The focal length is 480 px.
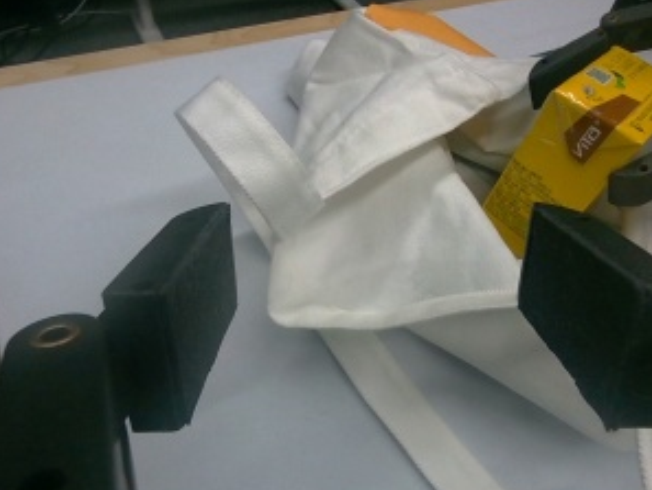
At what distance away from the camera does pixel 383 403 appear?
0.211 m

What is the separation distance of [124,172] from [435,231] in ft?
0.624

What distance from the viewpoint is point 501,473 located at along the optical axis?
0.646 ft

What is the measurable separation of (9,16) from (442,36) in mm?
1744

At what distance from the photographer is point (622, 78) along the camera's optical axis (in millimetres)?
196

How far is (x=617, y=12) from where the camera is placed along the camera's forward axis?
0.221 m

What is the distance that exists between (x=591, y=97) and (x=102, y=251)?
243 millimetres

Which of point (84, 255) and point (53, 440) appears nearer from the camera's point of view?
point (53, 440)

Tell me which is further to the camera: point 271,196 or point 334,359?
point 334,359

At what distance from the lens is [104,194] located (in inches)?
11.02

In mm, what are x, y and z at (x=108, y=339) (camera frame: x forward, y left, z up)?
(74, 33, -15)

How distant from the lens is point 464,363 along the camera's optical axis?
22.8cm

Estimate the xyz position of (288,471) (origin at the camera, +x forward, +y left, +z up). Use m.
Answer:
(0.193, 0.015, -0.092)

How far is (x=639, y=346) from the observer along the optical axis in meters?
0.068

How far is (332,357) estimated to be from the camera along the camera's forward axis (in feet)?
0.743

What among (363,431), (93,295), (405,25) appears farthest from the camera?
(405,25)

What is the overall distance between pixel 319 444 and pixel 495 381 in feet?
0.291

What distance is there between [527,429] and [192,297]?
0.187m

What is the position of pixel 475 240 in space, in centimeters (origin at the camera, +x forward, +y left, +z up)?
(21.5, -6.8, 0.2)

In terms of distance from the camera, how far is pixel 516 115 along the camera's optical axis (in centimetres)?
28.6

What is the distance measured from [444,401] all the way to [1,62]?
68.69 inches

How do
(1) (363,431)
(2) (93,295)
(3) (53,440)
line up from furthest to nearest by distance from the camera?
(2) (93,295)
(1) (363,431)
(3) (53,440)

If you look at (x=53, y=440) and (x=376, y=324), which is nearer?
(x=53, y=440)
